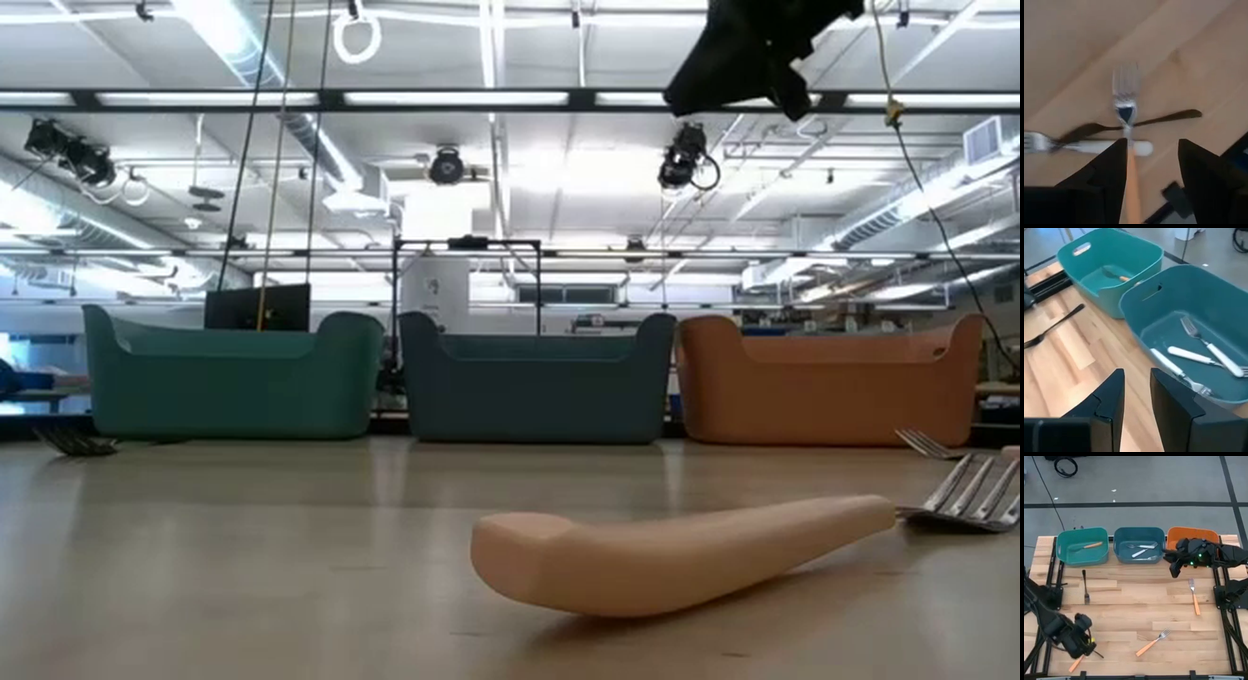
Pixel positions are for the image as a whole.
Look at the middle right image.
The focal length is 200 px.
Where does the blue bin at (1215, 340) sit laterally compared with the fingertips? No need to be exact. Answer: Right 19 cm.
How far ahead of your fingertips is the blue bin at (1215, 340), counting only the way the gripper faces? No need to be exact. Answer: 30 cm.
